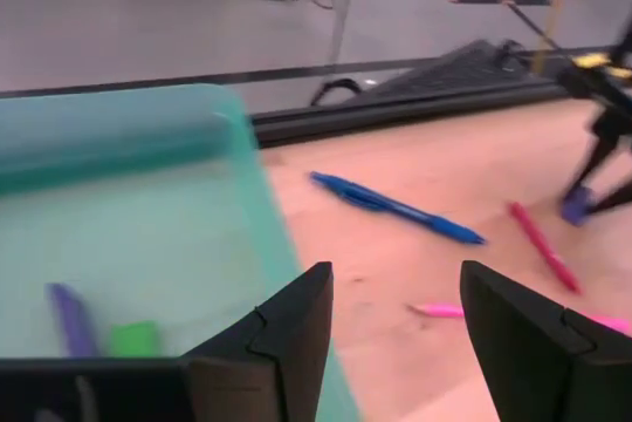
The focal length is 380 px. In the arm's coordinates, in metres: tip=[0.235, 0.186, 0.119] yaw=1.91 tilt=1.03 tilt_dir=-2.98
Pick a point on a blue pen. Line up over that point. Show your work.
Blue pen: at (355, 194)
Spot straight below the gripper: (320, 386)
Gap right in the image ~ 0.015 m
Gap up in the image ~ 0.133 m
Image right, in the arm's axes = (cos(yaw), sin(yaw)) = (cos(1.91), sin(1.91)) = (-0.333, 0.943)
Image up, in the arm's axes = (-sin(yaw), cos(yaw)) = (-0.943, -0.333)
Move = gap right * image right + gap up * image up = 0.015 * (-0.333, 0.943) + 0.133 * (-0.943, -0.333) = (-0.130, -0.030) m
Goal = tip + move = (0.235, 0.186) + (-0.130, -0.030) = (0.105, 0.156) m
Distance to move = sqrt((-0.130)**2 + (-0.030)**2) = 0.133 m
Lined up before the move (within 0.02 m)? 0.133 >= 0.02, so no
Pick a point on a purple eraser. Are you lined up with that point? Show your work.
Purple eraser: at (71, 315)
Spot straight below the gripper: (320, 386)
Gap right in the image ~ -0.131 m
Gap up in the image ~ 0.024 m
Image right, in the arm's axes = (cos(yaw), sin(yaw)) = (cos(1.91), sin(1.91)) = (-0.333, 0.943)
Image up, in the arm's axes = (-sin(yaw), cos(yaw)) = (-0.943, -0.333)
Move = gap right * image right + gap up * image up = -0.131 * (-0.333, 0.943) + 0.024 * (-0.943, -0.333) = (0.021, -0.132) m
Goal = tip + move = (0.235, 0.186) + (0.021, -0.132) = (0.256, 0.054) m
Distance to move = sqrt(0.021**2 + (-0.132)**2) = 0.134 m
Lined up (within 0.02 m)? 0.134 >= 0.02, so no
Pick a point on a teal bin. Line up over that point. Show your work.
Teal bin: at (134, 217)
Spot straight below the gripper: (320, 386)
Gap right in the image ~ -0.125 m
Gap up in the image ~ 0.091 m
Image right, in the arm's axes = (cos(yaw), sin(yaw)) = (cos(1.91), sin(1.91)) = (-0.333, 0.943)
Image up, in the arm's axes = (-sin(yaw), cos(yaw)) = (-0.943, -0.333)
Move = gap right * image right + gap up * image up = -0.125 * (-0.333, 0.943) + 0.091 * (-0.943, -0.333) = (-0.044, -0.148) m
Goal = tip + move = (0.235, 0.186) + (-0.044, -0.148) = (0.191, 0.038) m
Distance to move = sqrt((-0.044)**2 + (-0.148)**2) = 0.154 m
Lined up before the move (within 0.02 m)? 0.154 >= 0.02, so no
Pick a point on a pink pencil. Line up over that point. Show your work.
Pink pencil: at (519, 212)
Spot straight below the gripper: (320, 386)
Gap right in the image ~ 0.157 m
Gap up in the image ~ 0.144 m
Image right, in the arm's axes = (cos(yaw), sin(yaw)) = (cos(1.91), sin(1.91)) = (-0.333, 0.943)
Image up, in the arm's axes = (-sin(yaw), cos(yaw)) = (-0.943, -0.333)
Move = gap right * image right + gap up * image up = 0.157 * (-0.333, 0.943) + 0.144 * (-0.943, -0.333) = (-0.188, 0.100) m
Goal = tip + move = (0.235, 0.186) + (-0.188, 0.100) = (0.047, 0.286) m
Distance to move = sqrt((-0.188)**2 + 0.100**2) = 0.213 m
Lined up before the move (within 0.02 m)? 0.213 >= 0.02, so no
